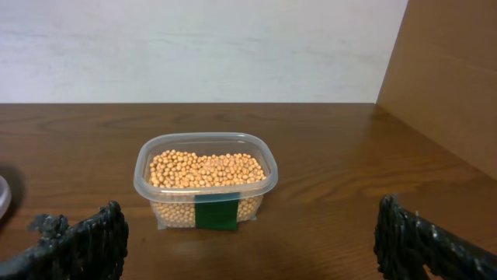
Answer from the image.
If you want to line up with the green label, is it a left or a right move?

left

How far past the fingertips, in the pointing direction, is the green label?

5.6 inches

